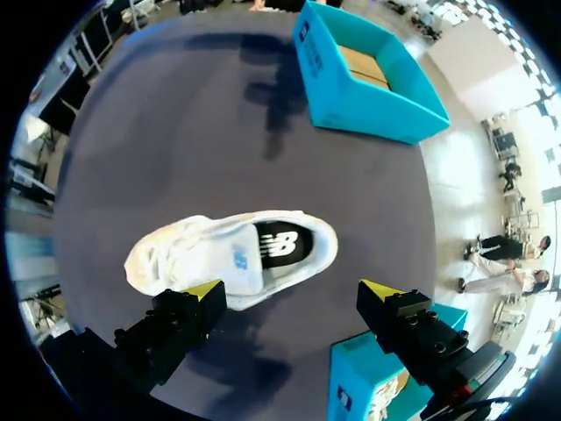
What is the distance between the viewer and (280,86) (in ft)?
1.016

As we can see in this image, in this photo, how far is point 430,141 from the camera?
1.659m

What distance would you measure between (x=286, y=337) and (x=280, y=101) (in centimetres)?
42.7

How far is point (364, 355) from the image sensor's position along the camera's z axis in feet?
0.752

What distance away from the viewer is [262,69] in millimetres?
304

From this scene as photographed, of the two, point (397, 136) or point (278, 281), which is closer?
point (278, 281)

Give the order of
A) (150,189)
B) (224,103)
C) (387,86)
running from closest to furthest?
1. (150,189)
2. (224,103)
3. (387,86)

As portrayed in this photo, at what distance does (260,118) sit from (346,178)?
0.618 feet

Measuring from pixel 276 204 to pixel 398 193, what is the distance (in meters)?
0.268

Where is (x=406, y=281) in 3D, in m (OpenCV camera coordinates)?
(0.256, 0.150, 0.342)

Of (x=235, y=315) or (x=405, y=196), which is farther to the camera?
(x=405, y=196)

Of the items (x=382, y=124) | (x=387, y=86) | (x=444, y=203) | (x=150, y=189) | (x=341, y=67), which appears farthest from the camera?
(x=444, y=203)

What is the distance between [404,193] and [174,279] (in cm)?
44.6

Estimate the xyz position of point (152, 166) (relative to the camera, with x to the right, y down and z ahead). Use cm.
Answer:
(-23.2, -8.2, 23.4)

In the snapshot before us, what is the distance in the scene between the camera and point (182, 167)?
24.9 centimetres

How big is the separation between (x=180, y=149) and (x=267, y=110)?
0.170 m

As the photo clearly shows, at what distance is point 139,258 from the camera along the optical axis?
16.3 centimetres

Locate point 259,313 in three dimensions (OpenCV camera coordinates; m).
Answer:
(-0.052, 0.154, 0.258)

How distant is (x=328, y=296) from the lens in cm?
29.0

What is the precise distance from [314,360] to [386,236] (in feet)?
0.924

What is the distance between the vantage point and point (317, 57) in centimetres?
24.6

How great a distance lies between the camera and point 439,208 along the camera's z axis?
5.103ft

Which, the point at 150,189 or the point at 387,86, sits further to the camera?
the point at 387,86
